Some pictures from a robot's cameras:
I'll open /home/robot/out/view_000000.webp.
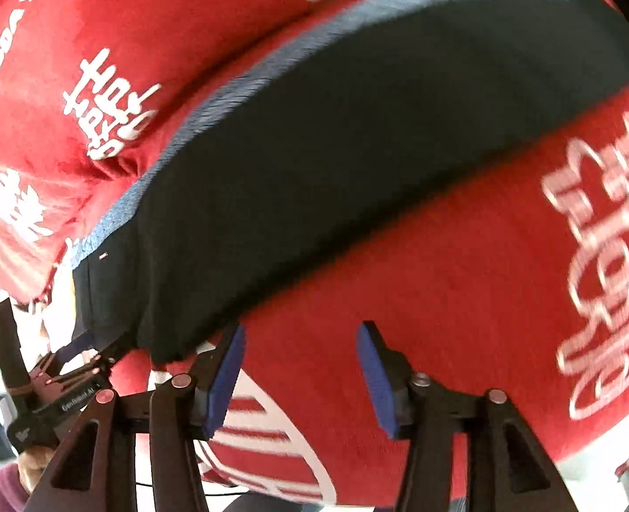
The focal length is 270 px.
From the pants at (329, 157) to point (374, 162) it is 1.1 inches.
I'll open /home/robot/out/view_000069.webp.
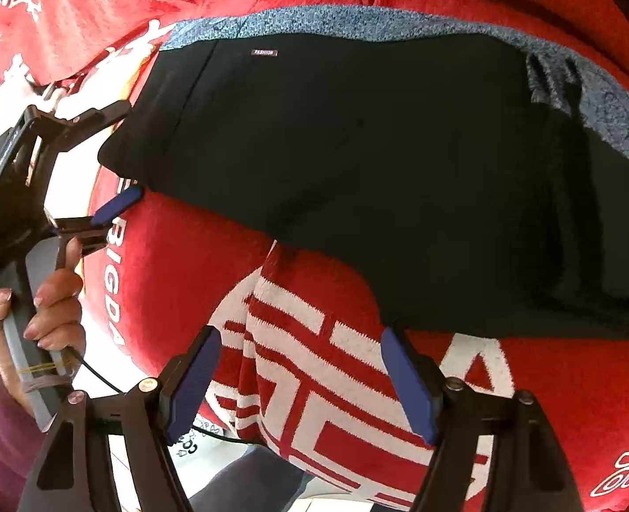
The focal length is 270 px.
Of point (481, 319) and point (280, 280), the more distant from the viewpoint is point (280, 280).
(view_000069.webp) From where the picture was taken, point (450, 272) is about 4.8 inches away.
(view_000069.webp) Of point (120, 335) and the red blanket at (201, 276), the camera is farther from point (120, 335).
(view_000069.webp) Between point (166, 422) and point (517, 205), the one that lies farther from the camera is point (517, 205).
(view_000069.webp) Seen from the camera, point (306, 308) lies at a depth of 7.0 inches.
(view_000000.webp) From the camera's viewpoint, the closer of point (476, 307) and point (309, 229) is point (476, 307).
